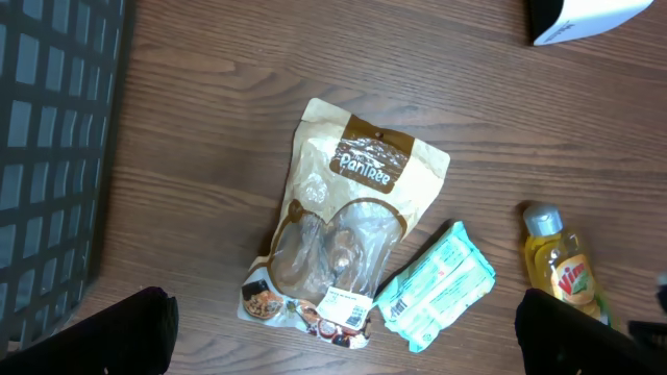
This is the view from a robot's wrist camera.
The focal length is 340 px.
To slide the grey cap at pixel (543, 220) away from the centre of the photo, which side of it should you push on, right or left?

Left

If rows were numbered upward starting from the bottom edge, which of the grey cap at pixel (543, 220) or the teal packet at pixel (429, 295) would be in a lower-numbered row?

The teal packet

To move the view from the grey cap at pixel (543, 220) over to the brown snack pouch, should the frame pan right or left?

Left

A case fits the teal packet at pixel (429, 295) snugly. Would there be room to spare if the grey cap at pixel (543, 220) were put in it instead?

Yes

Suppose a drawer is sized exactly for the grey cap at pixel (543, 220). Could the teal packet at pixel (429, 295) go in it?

No

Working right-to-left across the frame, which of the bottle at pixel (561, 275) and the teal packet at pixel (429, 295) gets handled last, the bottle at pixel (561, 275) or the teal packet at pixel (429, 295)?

The teal packet

